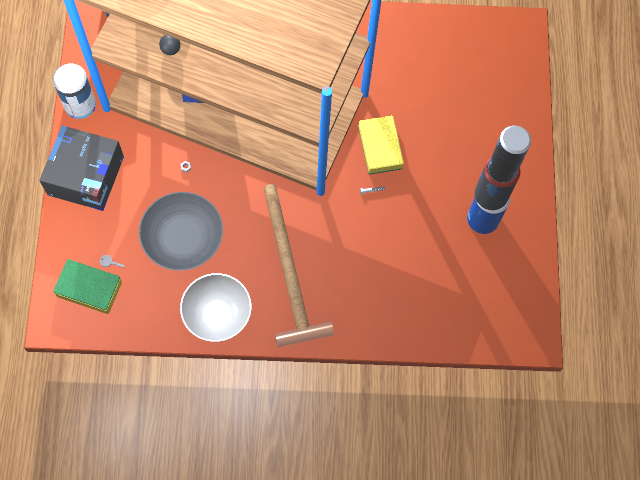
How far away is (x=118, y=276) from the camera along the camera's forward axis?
6.948 feet

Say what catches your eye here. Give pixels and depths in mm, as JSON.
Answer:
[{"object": "ball", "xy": [169, 45], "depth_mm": 2032}, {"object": "sponge", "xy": [380, 145], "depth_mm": 2230}]

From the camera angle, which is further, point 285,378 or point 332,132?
point 285,378

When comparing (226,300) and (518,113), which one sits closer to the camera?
(226,300)

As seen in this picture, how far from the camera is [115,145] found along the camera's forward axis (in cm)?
216.3

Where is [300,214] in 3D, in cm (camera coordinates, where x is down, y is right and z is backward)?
(-5.1, -3.9, -220.7)

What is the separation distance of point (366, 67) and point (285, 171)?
264 millimetres

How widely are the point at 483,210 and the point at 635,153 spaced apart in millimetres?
1098

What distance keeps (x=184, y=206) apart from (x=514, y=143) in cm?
69.5

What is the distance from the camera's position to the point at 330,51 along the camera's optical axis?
1837 millimetres

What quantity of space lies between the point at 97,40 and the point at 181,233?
0.407 metres

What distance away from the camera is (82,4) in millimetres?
2359

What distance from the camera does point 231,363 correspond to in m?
2.795

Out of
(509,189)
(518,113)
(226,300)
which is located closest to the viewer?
(509,189)

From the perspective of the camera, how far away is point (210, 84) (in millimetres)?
2047

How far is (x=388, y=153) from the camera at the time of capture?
2.224m

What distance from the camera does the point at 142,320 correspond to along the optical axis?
83.65 inches

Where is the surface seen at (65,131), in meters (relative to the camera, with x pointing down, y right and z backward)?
(-0.215, -0.504, -2.171)
